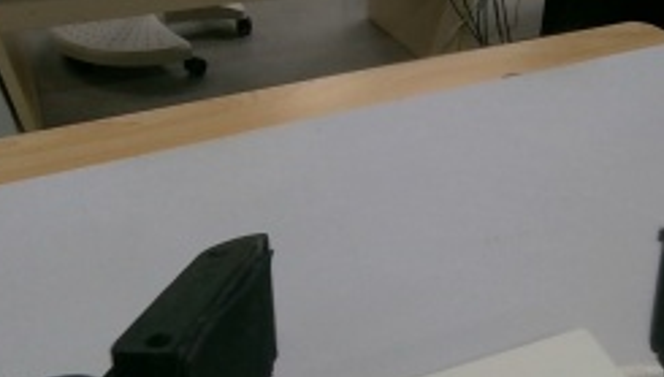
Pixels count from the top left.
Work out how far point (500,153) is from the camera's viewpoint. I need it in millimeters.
415
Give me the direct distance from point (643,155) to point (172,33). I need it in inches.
61.1
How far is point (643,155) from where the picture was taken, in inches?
16.2
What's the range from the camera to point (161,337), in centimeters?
7.4
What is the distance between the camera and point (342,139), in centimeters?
43.1
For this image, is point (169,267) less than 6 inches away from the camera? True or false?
False
